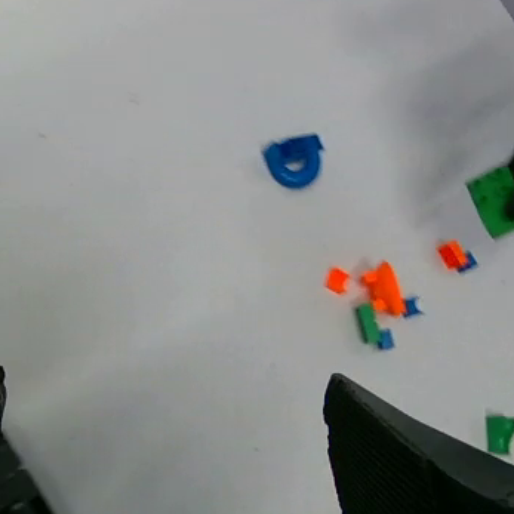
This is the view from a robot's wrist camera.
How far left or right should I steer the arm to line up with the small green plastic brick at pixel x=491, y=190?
Right: 9 in
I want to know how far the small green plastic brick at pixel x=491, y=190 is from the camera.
Approximately 17 in
